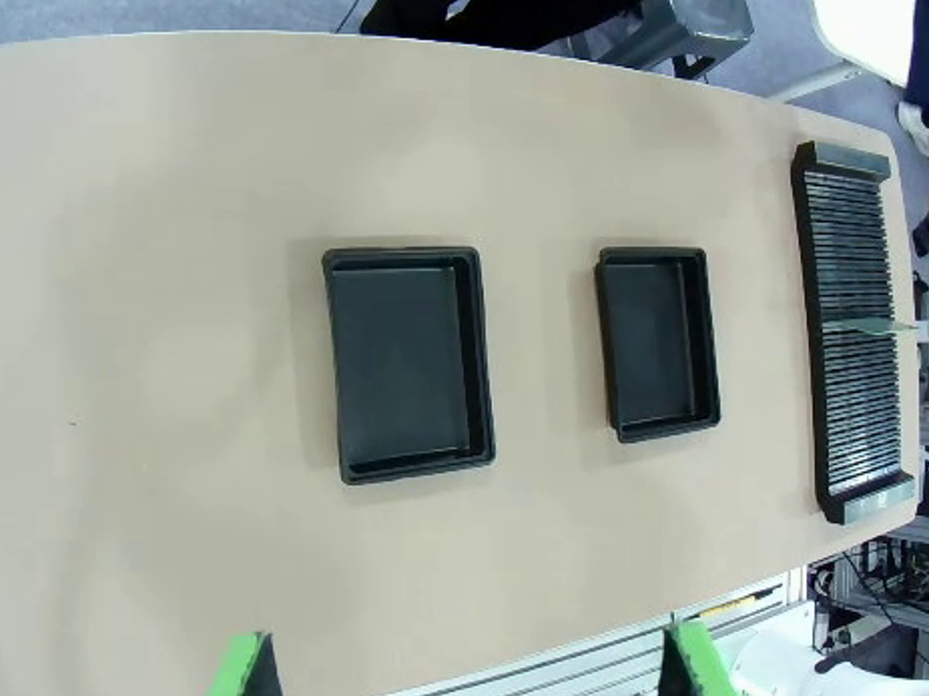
the tray seen at (414,402)_width	0.128 meters.
length (the tray seen at (414,402))	0.190 meters.
